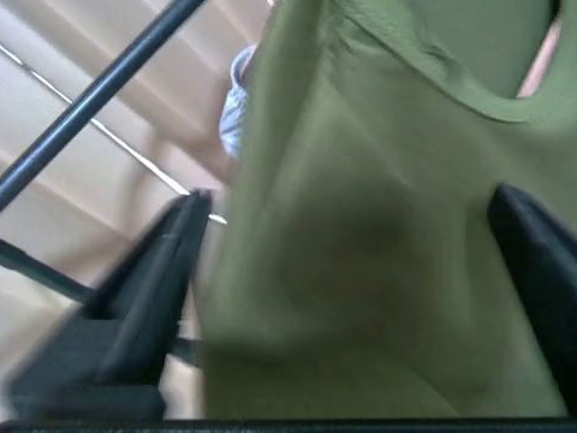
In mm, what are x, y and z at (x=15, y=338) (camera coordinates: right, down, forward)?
(-440, 198, 669)

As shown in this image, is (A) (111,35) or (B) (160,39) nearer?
(B) (160,39)

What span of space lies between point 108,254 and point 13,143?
22.0 centimetres

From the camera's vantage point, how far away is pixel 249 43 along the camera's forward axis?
68.8 cm

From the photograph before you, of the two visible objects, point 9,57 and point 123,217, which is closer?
point 9,57

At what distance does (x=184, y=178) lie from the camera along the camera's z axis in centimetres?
67.1

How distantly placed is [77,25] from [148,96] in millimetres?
132

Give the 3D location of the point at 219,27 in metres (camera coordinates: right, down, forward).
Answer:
(-0.111, -0.310, 0.652)

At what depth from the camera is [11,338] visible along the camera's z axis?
2.186 feet

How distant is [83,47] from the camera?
609mm

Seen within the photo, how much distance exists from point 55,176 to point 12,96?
0.418 feet

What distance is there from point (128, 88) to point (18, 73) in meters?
0.138

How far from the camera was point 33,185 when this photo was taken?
64.2 centimetres

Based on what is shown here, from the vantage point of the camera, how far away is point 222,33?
65.9cm

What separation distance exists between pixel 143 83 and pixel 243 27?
7.48 inches

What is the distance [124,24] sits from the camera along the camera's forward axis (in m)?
0.615

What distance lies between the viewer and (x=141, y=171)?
654 mm

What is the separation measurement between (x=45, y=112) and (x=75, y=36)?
4.81 inches

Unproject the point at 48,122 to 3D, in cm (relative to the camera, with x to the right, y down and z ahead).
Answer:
(-34.3, -13.6, 59.1)

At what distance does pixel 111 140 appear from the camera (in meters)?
0.622
